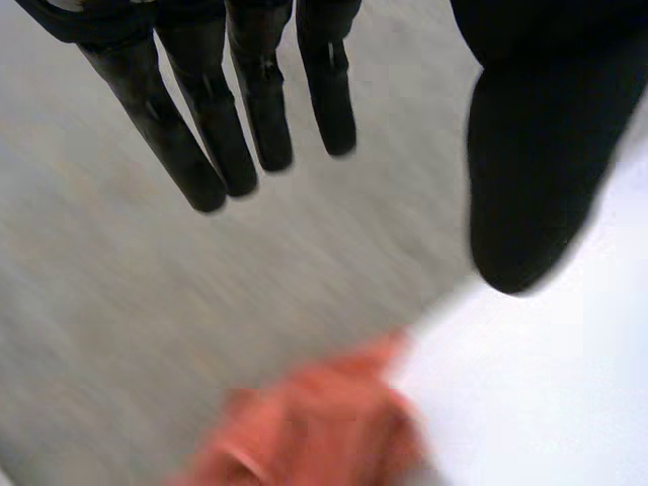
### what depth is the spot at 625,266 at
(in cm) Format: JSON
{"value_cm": 41.5}

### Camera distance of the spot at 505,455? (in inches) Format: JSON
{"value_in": 11.8}

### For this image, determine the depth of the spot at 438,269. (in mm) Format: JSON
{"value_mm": 614}

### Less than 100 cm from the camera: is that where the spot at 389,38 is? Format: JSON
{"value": true}

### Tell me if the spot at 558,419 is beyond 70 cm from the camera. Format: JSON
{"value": false}

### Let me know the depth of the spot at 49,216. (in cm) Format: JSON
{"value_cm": 50.5}

